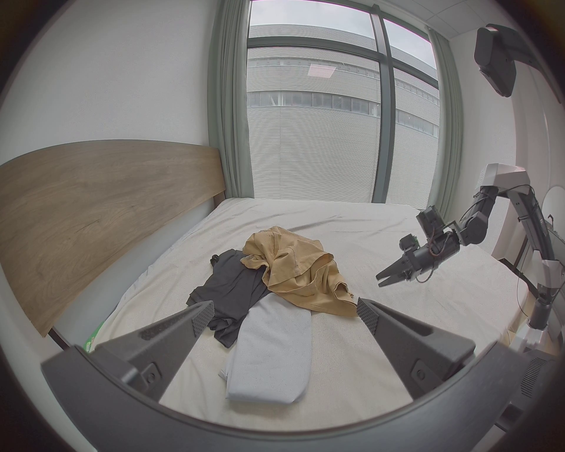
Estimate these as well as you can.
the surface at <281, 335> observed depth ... 28.9 cm
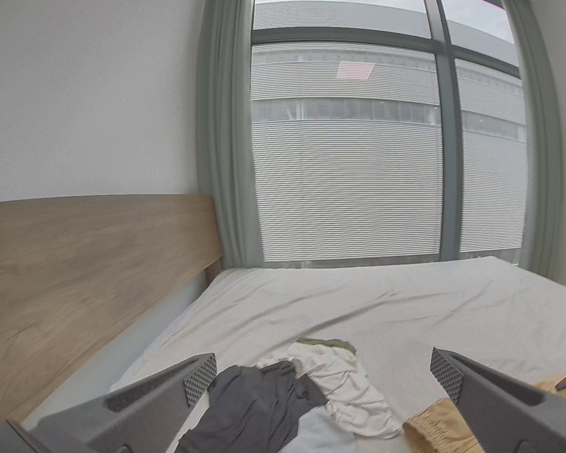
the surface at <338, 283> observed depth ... 111.3 cm
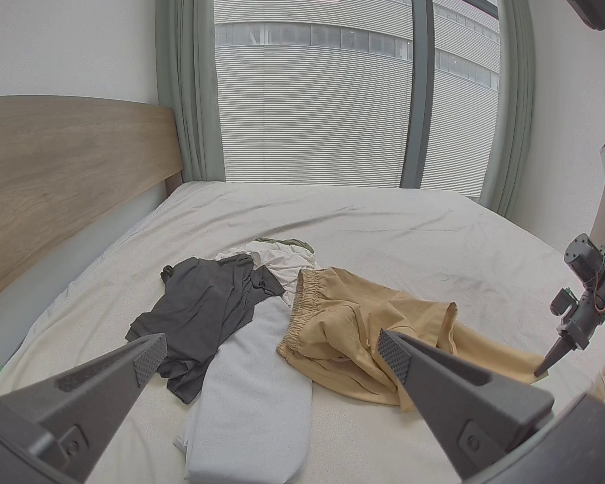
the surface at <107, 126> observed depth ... 54.0 cm
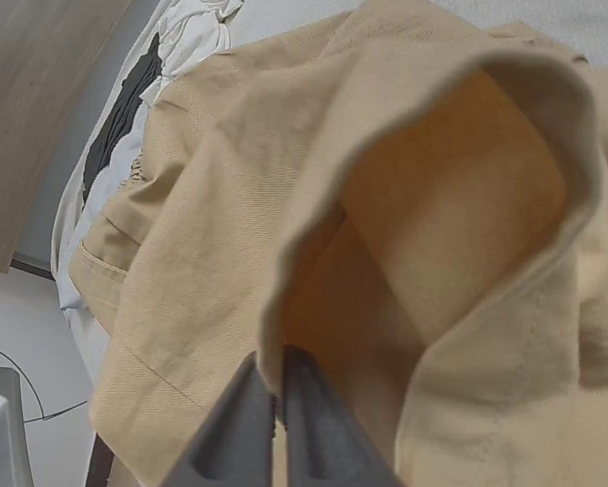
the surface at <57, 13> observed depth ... 64.8 cm
